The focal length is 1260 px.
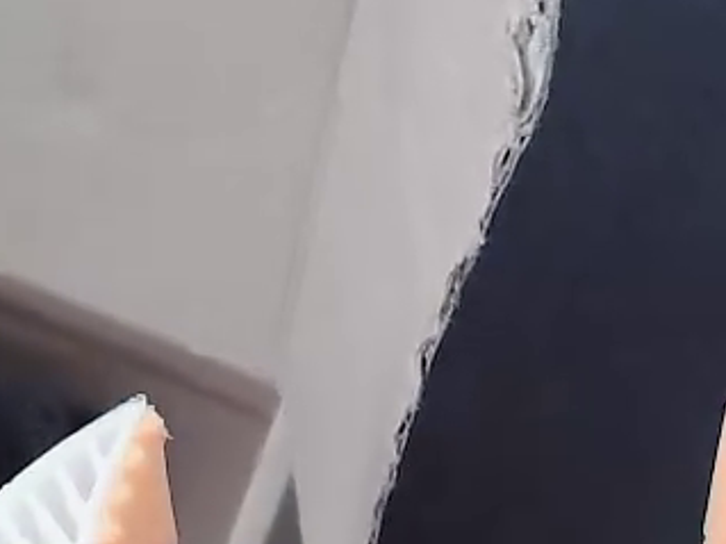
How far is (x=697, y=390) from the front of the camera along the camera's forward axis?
29.2 cm

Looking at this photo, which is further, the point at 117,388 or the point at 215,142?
the point at 117,388

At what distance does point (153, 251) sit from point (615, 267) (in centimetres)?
13.0

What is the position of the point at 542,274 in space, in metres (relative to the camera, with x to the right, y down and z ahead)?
(0.044, 0.001, 0.305)

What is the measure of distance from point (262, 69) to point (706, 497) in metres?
0.155

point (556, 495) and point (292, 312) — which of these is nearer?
point (292, 312)

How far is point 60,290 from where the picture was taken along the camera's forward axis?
0.735 ft

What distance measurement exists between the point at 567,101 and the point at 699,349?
72 mm

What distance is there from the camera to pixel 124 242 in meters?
0.218

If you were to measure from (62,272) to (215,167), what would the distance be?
38 millimetres

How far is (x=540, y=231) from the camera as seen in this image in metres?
0.307

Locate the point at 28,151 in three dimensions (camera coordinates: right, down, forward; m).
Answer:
(-0.061, -0.021, 0.219)

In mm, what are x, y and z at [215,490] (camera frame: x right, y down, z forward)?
(-36, 53, 299)

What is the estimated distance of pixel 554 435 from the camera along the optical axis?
294 millimetres

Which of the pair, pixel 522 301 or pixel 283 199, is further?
pixel 522 301

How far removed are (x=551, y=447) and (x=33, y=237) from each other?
5.32 inches

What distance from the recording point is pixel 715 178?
1.001 ft

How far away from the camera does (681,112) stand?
0.310 metres

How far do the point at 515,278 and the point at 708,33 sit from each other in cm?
8.4

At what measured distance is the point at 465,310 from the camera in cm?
30.5

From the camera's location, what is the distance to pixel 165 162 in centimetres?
21.1
